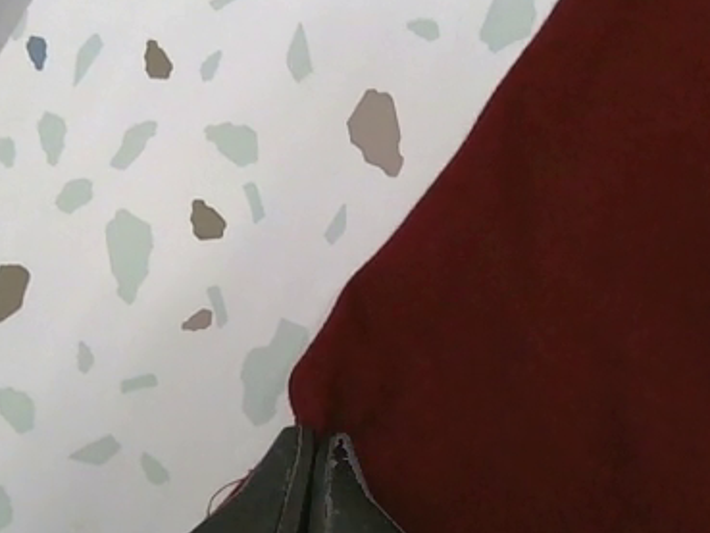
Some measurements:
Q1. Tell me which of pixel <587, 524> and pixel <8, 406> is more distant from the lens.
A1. Pixel <8, 406>.

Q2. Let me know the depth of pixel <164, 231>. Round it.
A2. 20cm.

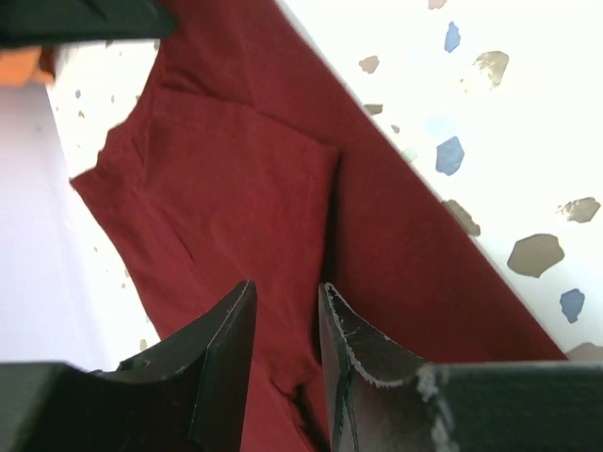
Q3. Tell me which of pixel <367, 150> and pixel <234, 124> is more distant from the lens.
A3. Pixel <234, 124>.

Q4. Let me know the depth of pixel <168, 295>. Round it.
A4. 28cm.

